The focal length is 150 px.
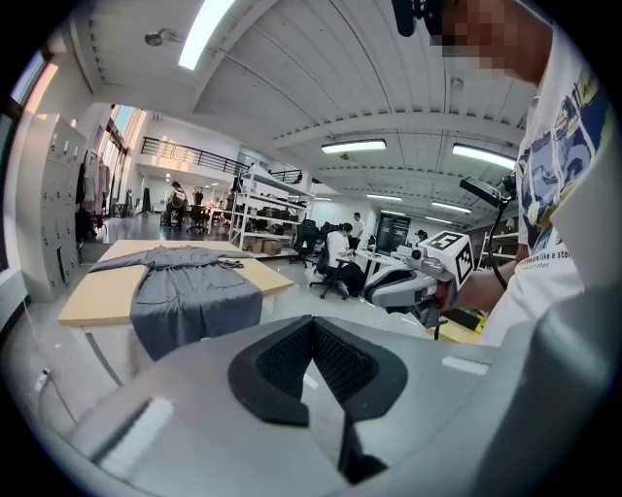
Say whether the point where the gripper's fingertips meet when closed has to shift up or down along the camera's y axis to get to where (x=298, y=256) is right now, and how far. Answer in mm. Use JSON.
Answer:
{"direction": "down", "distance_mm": 228}

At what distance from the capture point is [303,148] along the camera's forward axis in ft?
10.400

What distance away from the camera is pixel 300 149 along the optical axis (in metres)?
3.311

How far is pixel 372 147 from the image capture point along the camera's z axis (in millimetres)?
1954

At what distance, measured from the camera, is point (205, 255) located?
84.6cm

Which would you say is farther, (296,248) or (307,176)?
(307,176)

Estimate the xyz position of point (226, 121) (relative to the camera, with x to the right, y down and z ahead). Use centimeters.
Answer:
(-164.6, -254.4, 220.5)

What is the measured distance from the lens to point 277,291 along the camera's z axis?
721 millimetres

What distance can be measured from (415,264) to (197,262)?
932 millimetres

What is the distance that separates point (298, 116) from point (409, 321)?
12.606ft

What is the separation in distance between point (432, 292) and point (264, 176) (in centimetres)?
311.2

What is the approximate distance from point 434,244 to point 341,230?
2137 millimetres

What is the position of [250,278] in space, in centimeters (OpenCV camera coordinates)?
(-30.5, 16.7, 73.6)

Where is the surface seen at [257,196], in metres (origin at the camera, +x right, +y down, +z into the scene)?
(-0.998, -0.984, 2.705)

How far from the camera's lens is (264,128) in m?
2.511

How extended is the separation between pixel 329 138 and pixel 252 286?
3.120m

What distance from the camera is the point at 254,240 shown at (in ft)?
10.303

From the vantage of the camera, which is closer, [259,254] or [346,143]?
[346,143]

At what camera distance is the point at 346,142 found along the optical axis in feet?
6.878

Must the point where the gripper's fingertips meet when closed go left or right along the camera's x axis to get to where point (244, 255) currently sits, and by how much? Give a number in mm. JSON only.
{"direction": "left", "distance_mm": 482}

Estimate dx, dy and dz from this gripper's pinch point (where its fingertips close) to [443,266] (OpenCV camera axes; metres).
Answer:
(0.190, -0.024, 0.058)

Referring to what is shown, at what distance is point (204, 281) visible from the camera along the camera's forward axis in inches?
22.37

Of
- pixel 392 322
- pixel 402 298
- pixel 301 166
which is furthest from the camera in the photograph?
pixel 301 166

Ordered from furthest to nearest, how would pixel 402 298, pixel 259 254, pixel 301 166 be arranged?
pixel 301 166
pixel 259 254
pixel 402 298

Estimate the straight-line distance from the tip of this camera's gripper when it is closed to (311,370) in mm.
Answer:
1313

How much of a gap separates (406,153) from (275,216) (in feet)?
10.394

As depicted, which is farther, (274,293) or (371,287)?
(274,293)
